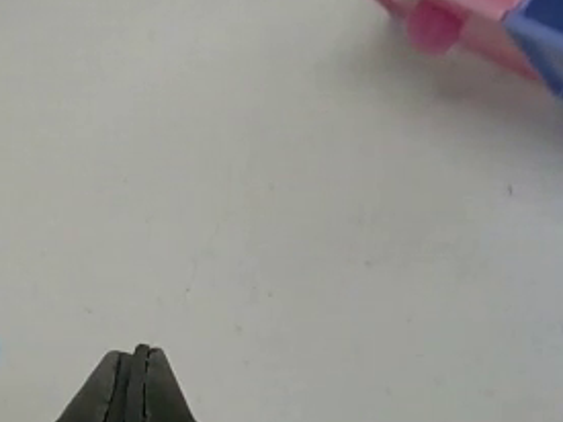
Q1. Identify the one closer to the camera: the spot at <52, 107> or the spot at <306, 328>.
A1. The spot at <306, 328>

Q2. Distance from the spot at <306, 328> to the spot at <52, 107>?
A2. 19 cm

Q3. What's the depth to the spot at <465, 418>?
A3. 30 cm

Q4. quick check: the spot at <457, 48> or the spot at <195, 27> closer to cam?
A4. The spot at <457, 48>

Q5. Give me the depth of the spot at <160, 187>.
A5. 39 cm

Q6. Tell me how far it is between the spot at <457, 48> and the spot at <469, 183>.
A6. 5 cm

